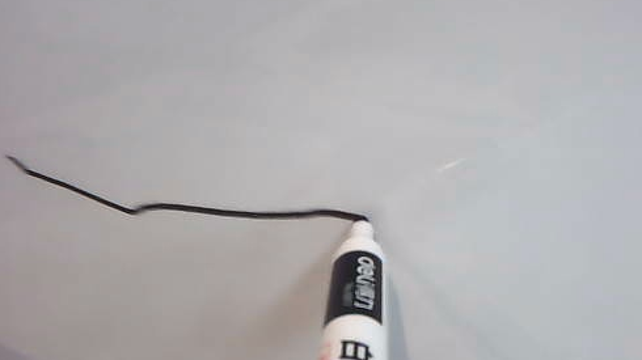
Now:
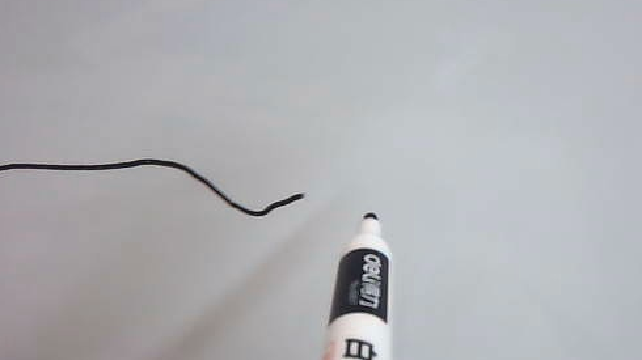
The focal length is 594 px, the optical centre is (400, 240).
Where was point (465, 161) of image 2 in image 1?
out of view
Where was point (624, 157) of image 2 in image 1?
out of view
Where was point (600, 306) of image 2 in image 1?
out of view
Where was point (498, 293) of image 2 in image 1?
out of view
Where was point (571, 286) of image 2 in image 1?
out of view
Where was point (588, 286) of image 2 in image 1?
out of view
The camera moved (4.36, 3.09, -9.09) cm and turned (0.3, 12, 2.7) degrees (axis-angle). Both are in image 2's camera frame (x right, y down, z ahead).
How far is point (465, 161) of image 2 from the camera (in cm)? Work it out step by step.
Same point in image 1: out of view, so can't triangulate
Depth by eye ≈ 25.4 cm
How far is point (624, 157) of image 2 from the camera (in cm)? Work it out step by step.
Same point in image 1: out of view, so can't triangulate
Depth by eye ≈ 23.8 cm
